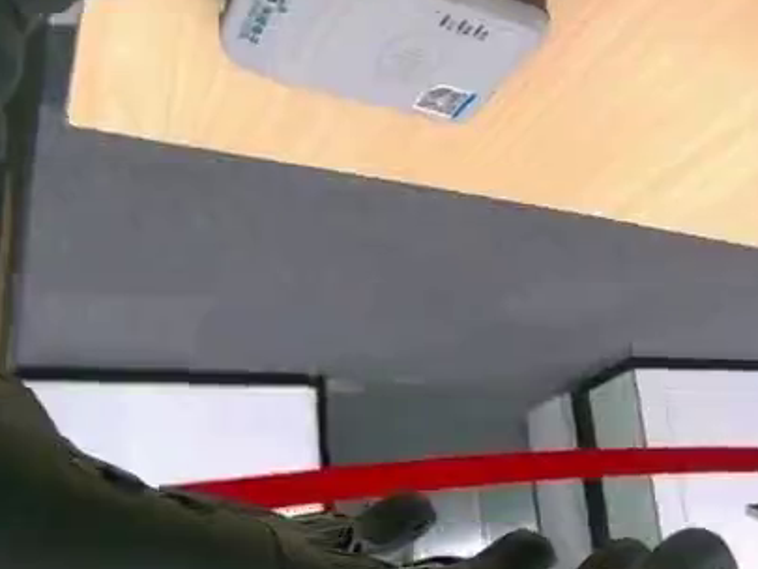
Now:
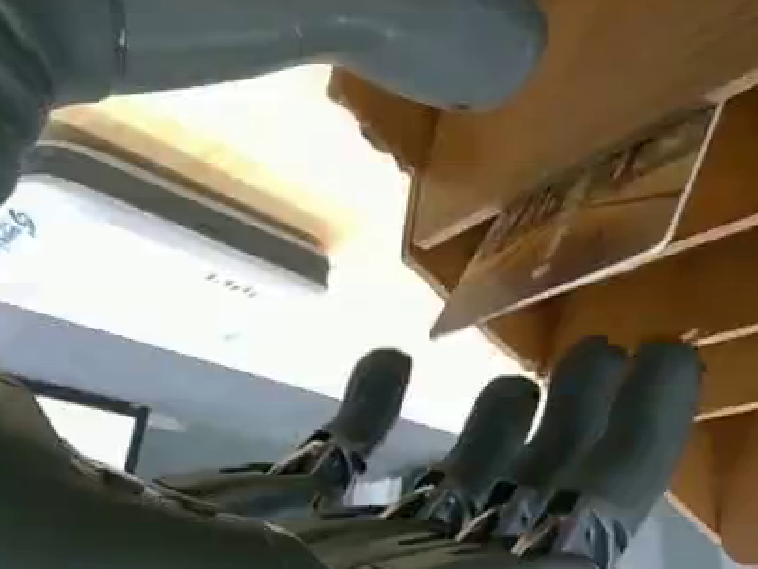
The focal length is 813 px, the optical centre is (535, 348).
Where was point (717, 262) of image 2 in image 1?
out of view
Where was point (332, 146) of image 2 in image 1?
out of view
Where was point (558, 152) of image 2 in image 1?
out of view
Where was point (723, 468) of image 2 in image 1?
out of view
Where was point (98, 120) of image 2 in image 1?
out of view
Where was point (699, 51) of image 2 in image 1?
out of view
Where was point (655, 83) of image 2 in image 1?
out of view
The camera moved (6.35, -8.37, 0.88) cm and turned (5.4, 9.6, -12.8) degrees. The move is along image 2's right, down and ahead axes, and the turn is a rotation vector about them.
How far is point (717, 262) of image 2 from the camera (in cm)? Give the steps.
In image 1: out of view, so can't triangulate
Depth ≈ 17.9 cm
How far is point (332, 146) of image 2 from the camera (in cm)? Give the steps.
In image 1: out of view, so can't triangulate
Depth ≈ 28.7 cm
